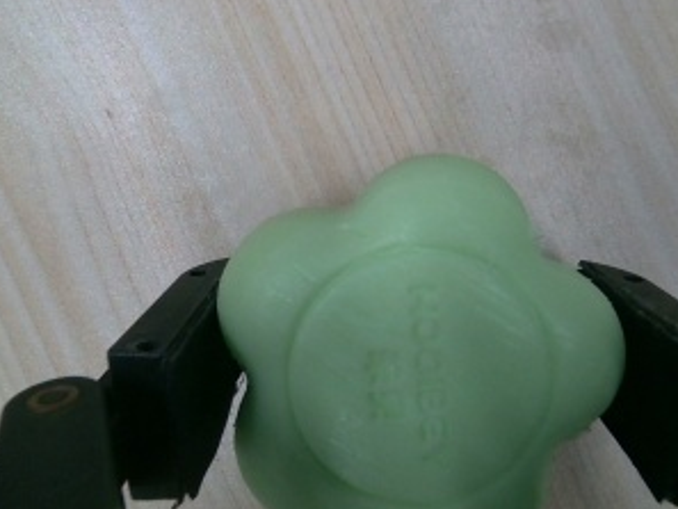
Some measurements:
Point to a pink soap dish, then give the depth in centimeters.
pink soap dish not found

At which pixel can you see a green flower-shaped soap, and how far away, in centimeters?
<421, 357>, 6.1 cm

